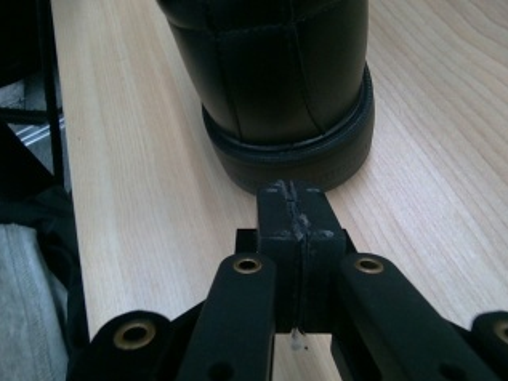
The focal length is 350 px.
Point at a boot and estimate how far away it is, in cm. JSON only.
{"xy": [273, 52], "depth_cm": 10.5}
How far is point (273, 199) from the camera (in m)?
0.10
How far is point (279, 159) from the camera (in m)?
0.14
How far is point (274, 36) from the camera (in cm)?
10.1
